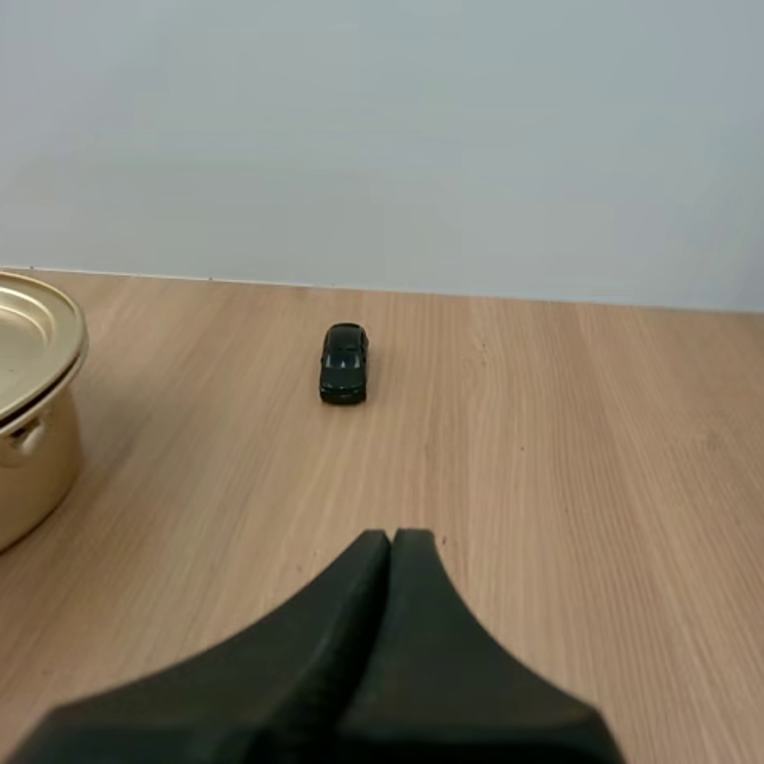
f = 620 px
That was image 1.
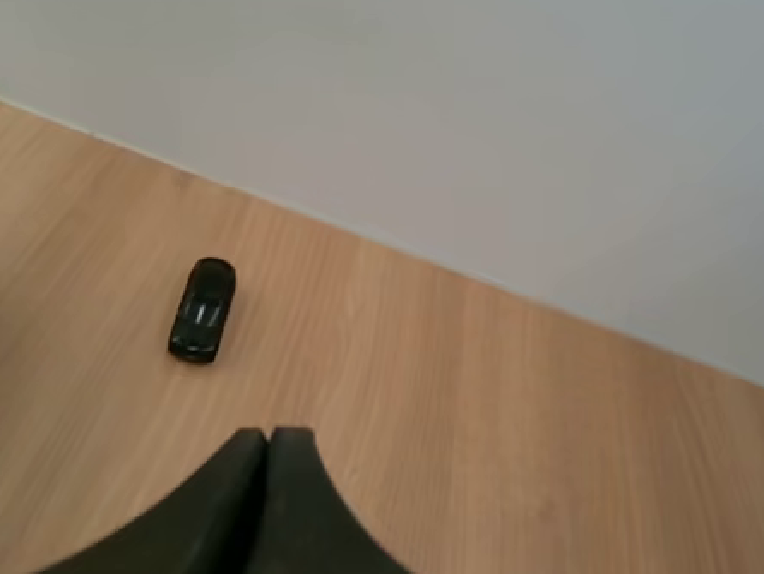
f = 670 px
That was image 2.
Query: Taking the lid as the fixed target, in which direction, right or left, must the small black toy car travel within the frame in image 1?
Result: Left.
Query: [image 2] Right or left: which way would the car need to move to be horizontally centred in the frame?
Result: Right.
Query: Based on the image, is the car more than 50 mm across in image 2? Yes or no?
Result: No.
